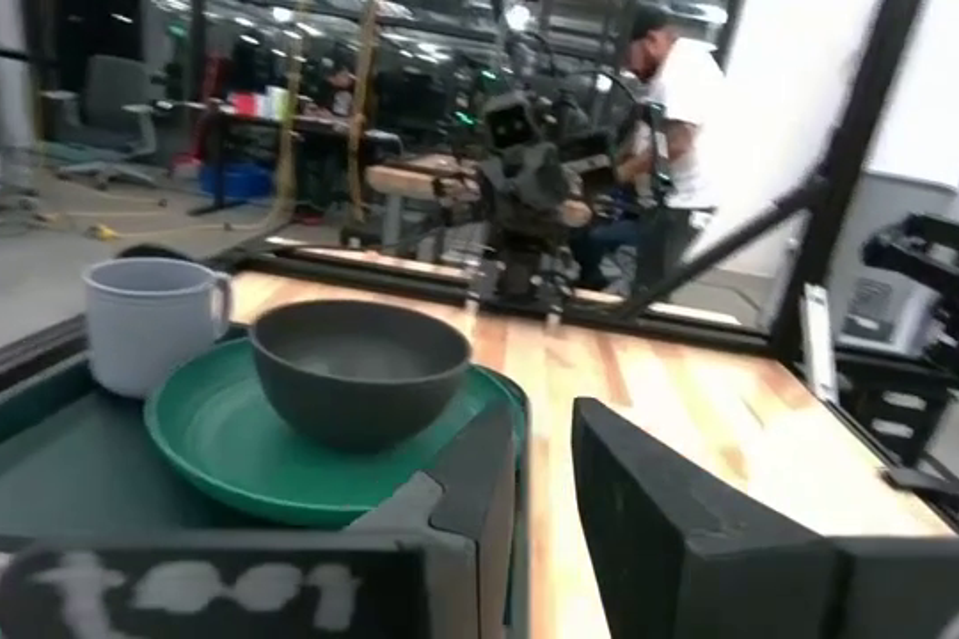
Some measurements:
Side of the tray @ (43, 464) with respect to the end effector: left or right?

Left

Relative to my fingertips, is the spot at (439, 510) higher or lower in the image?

Lower

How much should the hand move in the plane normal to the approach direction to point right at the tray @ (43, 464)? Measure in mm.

286 mm to the left and 142 mm down

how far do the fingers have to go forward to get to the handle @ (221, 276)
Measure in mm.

339 mm

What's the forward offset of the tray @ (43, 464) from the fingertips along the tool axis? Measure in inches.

7.8 in

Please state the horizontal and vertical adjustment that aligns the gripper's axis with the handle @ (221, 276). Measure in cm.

22.8 cm to the left and 6.2 cm down

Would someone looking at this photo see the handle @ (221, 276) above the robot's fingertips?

Yes

